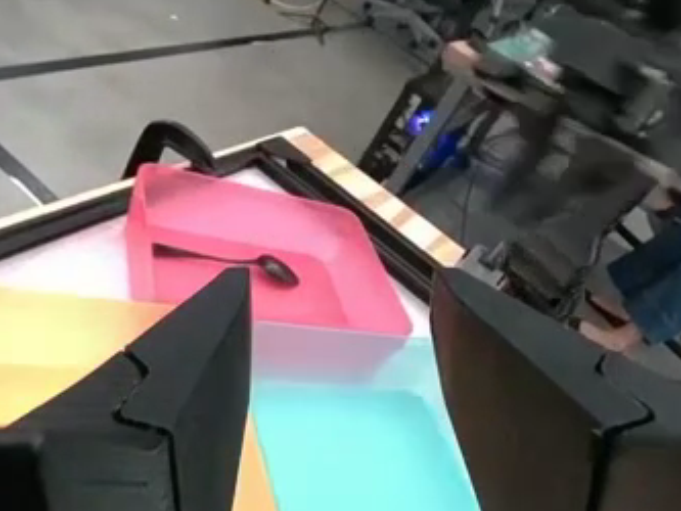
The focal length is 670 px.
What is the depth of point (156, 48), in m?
3.005
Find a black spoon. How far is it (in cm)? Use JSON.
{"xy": [281, 274], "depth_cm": 68.8}
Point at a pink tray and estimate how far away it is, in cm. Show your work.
Pixel: (207, 215)
Endpoints: (128, 229), (384, 272)
Size in the image = √((384 - 128)² + (272 - 229)²) = 260 px
Actual size ≈ 26.1 cm
Depth = focal length × actual size / size in the image = 670 × 26.1 / 260 = 67.3 cm
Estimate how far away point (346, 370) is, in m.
0.597
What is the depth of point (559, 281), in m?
0.712
